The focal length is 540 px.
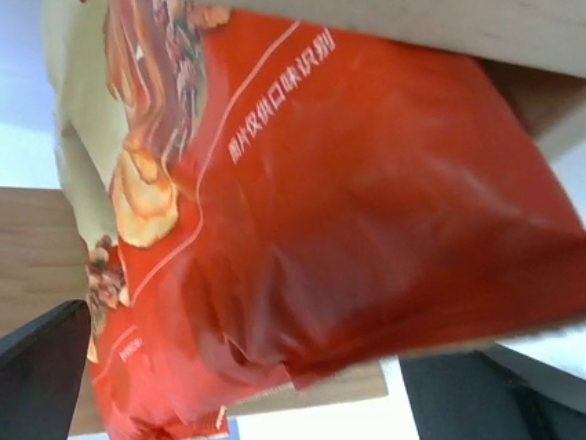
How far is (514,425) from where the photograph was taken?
87 millimetres

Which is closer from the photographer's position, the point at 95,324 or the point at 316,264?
the point at 316,264

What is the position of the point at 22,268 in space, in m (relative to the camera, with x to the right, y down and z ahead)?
(-0.207, 0.037, 0.396)

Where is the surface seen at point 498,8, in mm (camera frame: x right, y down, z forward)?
(28, -29, 77)

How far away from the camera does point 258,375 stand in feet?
0.482

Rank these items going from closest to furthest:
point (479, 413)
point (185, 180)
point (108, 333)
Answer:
point (479, 413), point (185, 180), point (108, 333)

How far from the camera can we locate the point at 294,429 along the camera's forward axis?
2.075ft

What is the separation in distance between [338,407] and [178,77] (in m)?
0.480

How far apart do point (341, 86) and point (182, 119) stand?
0.207ft

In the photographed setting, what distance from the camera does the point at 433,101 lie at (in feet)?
0.261

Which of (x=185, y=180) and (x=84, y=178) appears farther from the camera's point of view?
(x=84, y=178)

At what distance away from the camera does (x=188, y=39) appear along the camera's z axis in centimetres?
12.5

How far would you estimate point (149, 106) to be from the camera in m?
0.169

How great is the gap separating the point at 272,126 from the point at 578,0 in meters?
0.051

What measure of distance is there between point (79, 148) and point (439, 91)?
0.783ft

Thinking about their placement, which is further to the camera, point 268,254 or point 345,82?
point 268,254

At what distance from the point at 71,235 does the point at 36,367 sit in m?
0.341

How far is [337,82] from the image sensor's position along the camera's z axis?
88mm

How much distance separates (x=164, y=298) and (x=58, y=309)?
0.151 feet

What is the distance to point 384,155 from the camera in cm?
8.3

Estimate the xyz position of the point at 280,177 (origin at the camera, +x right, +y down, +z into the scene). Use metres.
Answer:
(-0.002, -0.008, 0.103)

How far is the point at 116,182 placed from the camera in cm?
19.8

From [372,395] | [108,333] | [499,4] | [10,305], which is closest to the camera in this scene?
[499,4]
